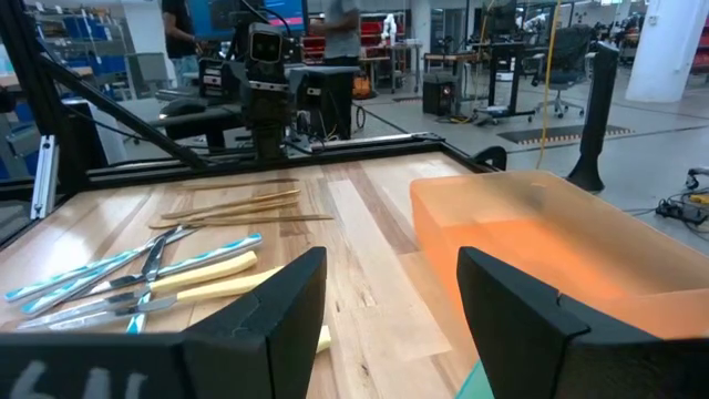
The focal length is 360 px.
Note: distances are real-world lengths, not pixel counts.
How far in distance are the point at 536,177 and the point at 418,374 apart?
323 millimetres

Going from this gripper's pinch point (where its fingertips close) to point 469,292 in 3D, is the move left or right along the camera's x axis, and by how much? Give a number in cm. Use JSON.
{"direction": "right", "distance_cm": 2.0}

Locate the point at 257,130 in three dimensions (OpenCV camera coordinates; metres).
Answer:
(-0.194, -0.139, 0.692)

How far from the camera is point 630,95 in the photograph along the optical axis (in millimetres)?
4256

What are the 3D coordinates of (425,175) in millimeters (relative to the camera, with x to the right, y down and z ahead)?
(117, -46, 620)

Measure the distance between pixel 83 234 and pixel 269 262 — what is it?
284mm

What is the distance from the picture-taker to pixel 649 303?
0.801 feet

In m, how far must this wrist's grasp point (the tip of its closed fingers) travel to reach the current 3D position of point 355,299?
0.230

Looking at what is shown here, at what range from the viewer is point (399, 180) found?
0.613m

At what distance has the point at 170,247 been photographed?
432 mm

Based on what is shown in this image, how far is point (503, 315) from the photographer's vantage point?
0.262ft

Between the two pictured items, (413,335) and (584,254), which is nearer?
(413,335)

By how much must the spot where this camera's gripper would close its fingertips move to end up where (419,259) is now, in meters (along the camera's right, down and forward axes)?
(0.055, 0.043, 0.273)

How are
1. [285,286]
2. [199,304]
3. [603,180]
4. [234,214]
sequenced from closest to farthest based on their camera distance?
[285,286] → [199,304] → [234,214] → [603,180]

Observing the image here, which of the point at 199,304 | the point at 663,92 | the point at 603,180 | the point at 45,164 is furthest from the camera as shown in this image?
the point at 663,92

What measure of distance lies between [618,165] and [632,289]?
3.032 m

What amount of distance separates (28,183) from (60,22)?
4.708 m

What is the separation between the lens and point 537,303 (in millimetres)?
70

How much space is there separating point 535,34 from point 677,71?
1580 millimetres

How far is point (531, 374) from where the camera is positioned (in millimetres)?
70

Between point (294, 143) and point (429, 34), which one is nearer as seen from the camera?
point (294, 143)

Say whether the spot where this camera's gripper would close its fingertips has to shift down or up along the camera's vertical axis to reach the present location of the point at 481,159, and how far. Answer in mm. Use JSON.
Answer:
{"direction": "up", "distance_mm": 97}

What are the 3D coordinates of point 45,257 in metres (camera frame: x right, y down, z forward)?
(-0.373, 0.066, 0.424)

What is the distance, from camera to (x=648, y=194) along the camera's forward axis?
2.272 m

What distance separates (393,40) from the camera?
4.543 m

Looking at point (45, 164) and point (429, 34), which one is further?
point (429, 34)

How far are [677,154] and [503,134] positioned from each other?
4.505 ft
